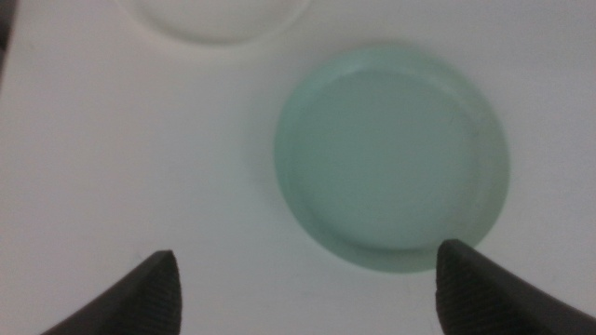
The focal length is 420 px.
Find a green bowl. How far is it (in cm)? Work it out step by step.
Pixel: (393, 167)
Opposite edges: (291, 211), (490, 106)
Size in the image = √((490 − 291)² + (211 − 106)²) = 225 px
Actual size ≈ 19.7 cm
Depth = focal length × actual size / size in the image = 420 × 19.7 / 225 = 36.8 cm
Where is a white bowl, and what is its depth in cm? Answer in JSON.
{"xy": [219, 19], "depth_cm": 37.5}
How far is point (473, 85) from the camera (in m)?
0.38
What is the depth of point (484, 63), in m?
0.38
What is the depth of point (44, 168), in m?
0.33
